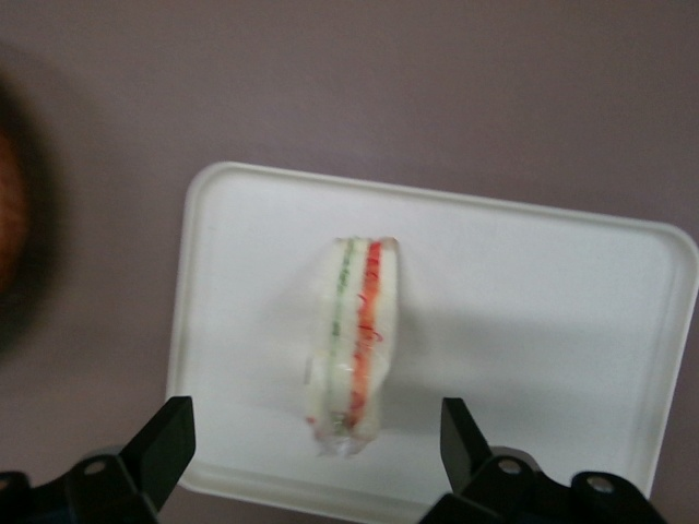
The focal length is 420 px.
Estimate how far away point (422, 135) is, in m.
0.32
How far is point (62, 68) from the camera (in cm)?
33.2
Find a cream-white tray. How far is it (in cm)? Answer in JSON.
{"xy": [524, 307], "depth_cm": 32.1}
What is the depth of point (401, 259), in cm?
32.5
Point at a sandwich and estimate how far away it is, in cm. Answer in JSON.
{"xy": [355, 340], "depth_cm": 26.3}
